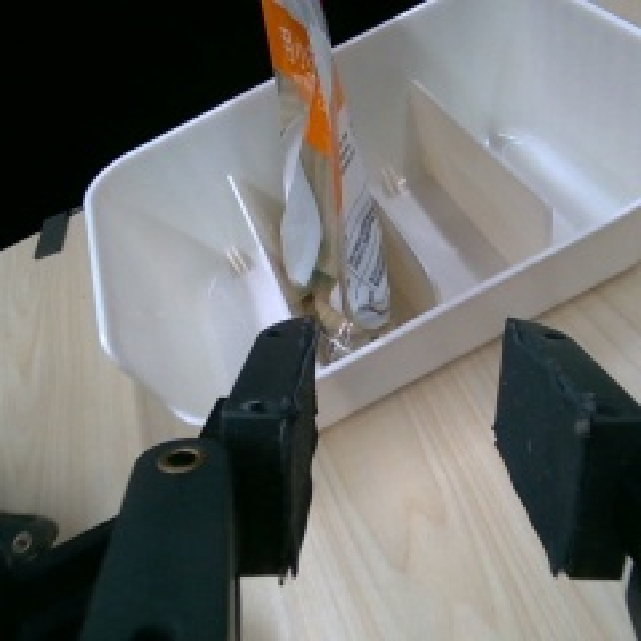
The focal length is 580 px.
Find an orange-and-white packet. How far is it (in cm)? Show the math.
Position in the image: (335, 263)
Edge pixels: (284, 182), (363, 172)
Size in the image = √((363 - 284)² + (182 - 172)²) = 80 px
Actual size ≈ 3.3 cm
Depth = focal length · actual size / size in the image = 580 · 3.3 / 80 = 23.9 cm
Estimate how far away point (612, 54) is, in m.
0.24
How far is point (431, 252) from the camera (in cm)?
31.0
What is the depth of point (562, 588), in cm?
19.9
